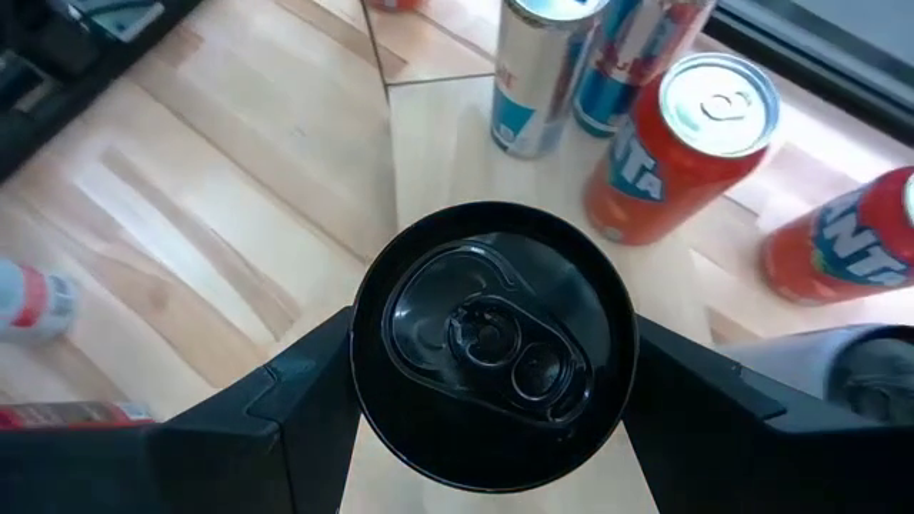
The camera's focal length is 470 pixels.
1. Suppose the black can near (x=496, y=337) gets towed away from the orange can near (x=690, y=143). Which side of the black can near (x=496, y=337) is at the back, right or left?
right
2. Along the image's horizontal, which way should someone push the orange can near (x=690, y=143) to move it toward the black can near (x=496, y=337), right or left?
left
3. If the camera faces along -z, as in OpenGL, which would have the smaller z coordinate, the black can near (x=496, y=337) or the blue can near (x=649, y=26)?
the blue can
